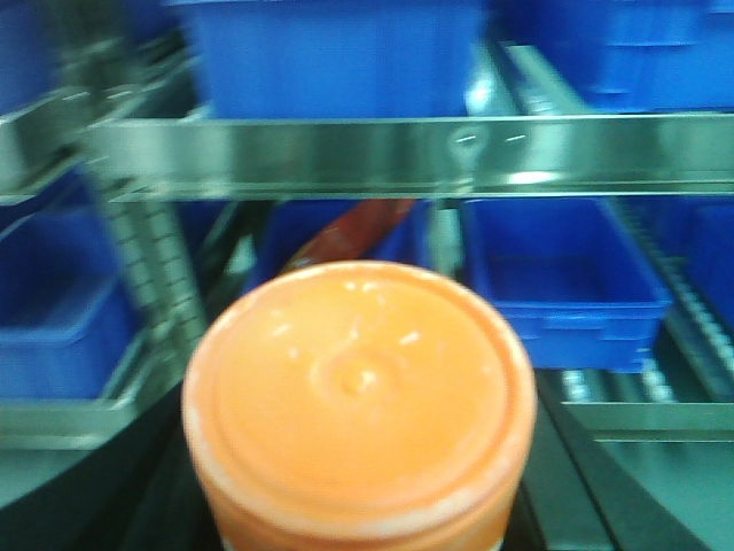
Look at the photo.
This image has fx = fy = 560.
Guess how far the large orange cylinder at <359, 389> is from the lens. Roughly is fine.
=> 8 cm
Is it the point at <423, 242> or the point at <494, 425> that's closer to the camera?
=> the point at <494, 425>
What depth would a depth sensor at the camera report for the point at <631, 318>? Roughly is fine.
=> 102 cm
Distance of the point at <500, 402> from the lens? Roughly is fine.
=> 8 cm
